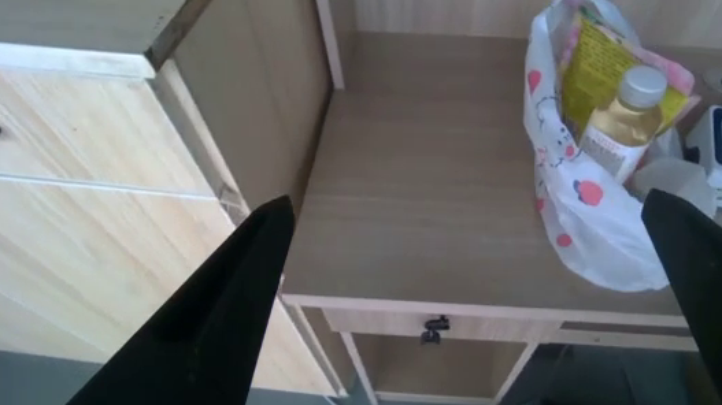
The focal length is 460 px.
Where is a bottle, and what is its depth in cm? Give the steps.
Position in the image: (624, 125)
Opposite edges: (602, 105), (653, 135)
Size in pixels = √((653 − 602)² + (135 − 105)²) = 59 px
Physical size ≈ 5.6 cm
Depth = focal length × physical size / size in pixels = 460 × 5.6 / 59 = 43.7 cm
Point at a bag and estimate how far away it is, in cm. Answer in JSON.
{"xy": [591, 211], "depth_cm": 44.6}
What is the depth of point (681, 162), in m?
0.497
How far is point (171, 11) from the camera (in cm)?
31.5
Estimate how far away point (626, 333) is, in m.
0.568
